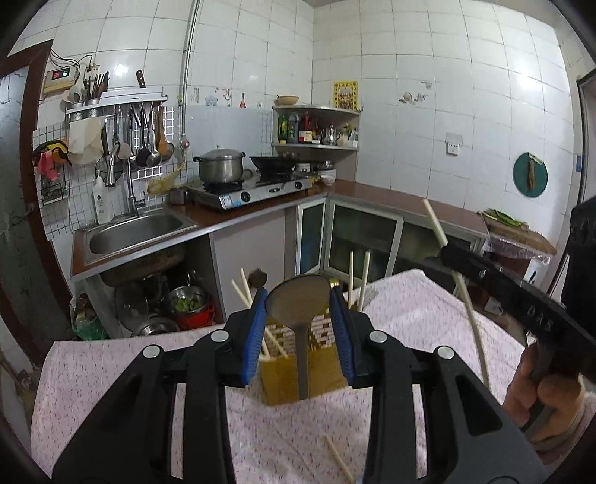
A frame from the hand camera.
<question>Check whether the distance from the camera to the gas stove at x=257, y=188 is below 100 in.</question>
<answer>Yes.</answer>
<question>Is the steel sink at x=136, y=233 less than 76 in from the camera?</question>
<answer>Yes.</answer>
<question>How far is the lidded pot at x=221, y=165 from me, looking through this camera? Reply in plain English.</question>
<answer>Along the camera's viewing axis, the lidded pot at x=221, y=165 is 42.6 in out.</answer>
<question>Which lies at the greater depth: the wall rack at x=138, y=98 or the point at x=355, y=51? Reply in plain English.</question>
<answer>Between the point at x=355, y=51 and the wall rack at x=138, y=98, the one that lies farther from the camera is the point at x=355, y=51.</answer>
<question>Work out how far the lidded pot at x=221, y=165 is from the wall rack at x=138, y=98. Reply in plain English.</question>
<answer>The straight-line distance between the lidded pot at x=221, y=165 and the wall rack at x=138, y=98 is 24.8 in.</answer>
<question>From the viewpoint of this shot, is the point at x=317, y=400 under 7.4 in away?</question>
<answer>No.</answer>
